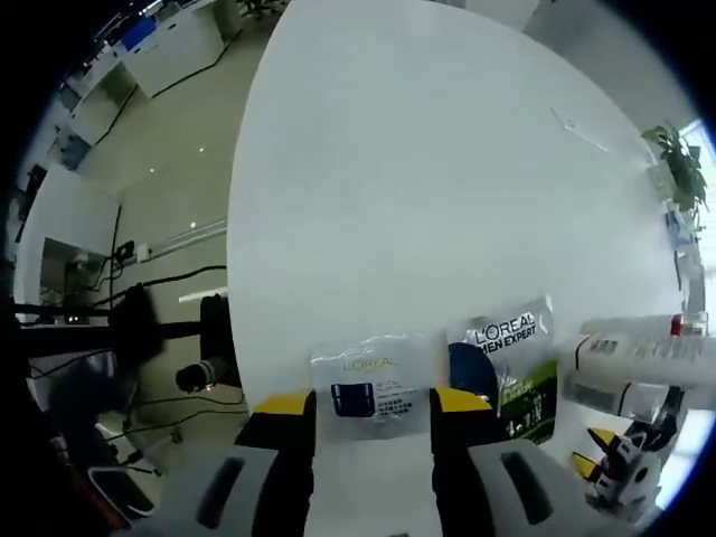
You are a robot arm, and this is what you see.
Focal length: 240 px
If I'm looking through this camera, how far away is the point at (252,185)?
16.2 cm

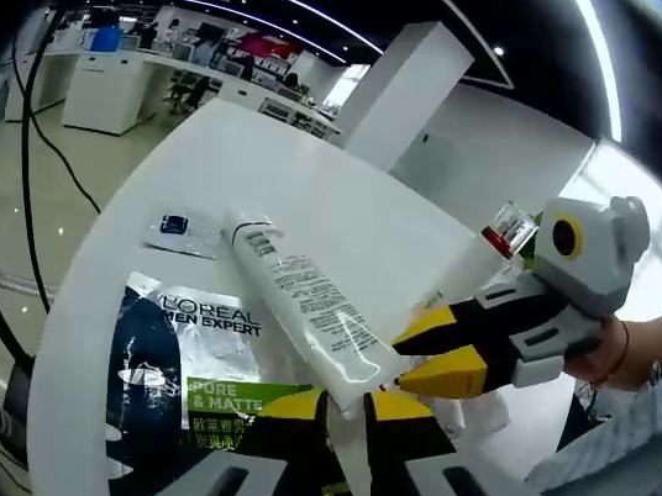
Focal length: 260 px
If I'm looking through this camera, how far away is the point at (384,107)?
241.8 cm

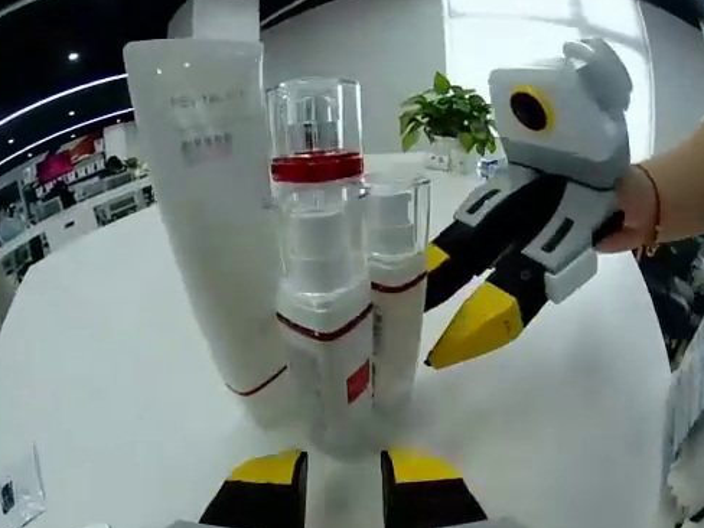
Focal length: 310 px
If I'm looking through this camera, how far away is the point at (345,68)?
250.5 cm

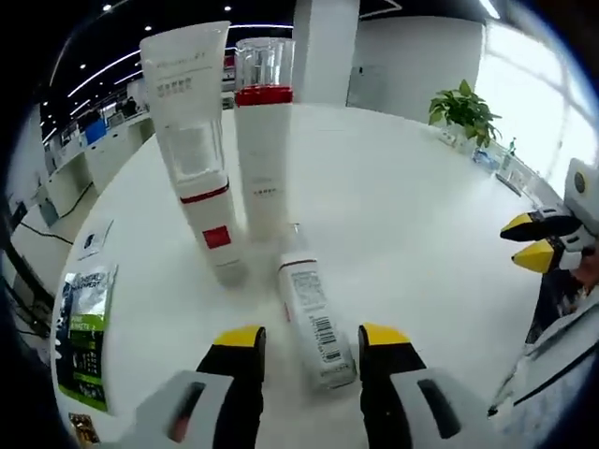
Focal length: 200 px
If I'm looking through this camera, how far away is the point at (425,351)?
11.2 cm

